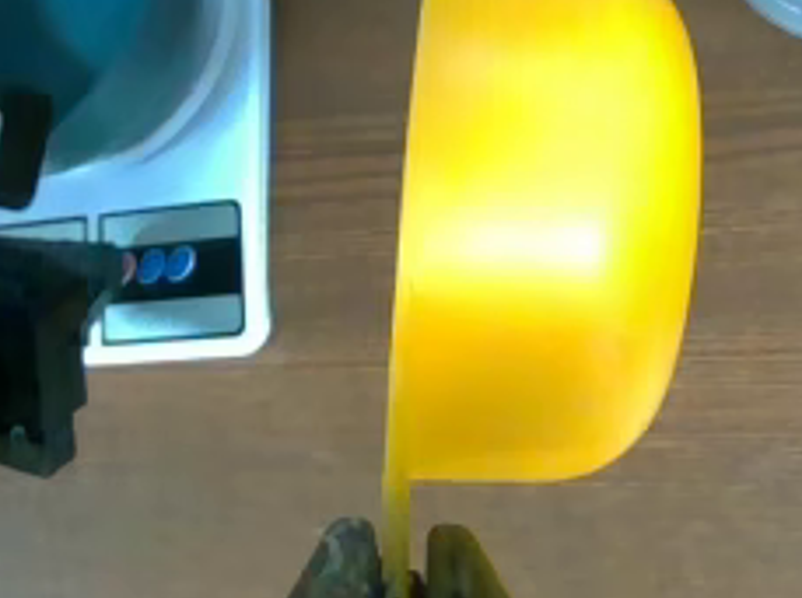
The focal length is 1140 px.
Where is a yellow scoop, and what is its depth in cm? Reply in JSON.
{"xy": [551, 106], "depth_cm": 10.0}
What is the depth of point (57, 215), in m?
0.496
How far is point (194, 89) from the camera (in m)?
0.473
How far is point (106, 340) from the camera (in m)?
0.479
